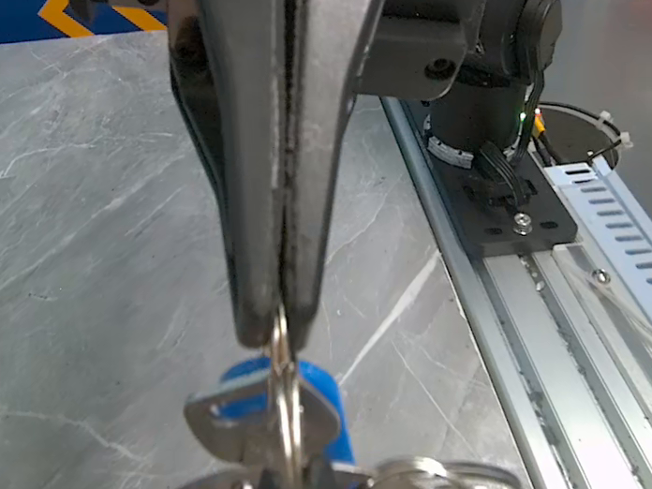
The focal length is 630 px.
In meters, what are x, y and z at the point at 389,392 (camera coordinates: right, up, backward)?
(0.030, -0.065, -0.325)

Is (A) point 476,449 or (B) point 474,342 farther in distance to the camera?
(B) point 474,342

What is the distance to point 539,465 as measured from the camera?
0.984 ft

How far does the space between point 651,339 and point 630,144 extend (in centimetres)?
17.0

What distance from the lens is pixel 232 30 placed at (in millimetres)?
93

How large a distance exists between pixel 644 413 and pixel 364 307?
14.0 centimetres

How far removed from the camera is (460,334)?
0.348 meters

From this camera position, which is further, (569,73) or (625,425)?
(569,73)

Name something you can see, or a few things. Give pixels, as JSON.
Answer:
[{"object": "blue-tagged key", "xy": [219, 426]}]

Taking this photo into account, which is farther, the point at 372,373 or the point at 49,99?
the point at 49,99

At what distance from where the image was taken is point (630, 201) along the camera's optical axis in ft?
1.371

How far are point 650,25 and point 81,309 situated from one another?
55.6 cm

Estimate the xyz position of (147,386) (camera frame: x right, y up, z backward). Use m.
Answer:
(-0.090, -0.064, -0.327)

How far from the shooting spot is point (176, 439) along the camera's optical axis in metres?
0.307

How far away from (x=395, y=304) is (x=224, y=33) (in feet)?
0.920

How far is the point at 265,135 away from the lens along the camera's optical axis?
9.2cm

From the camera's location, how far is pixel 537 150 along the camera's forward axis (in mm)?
465

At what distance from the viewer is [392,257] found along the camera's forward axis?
1.272 feet
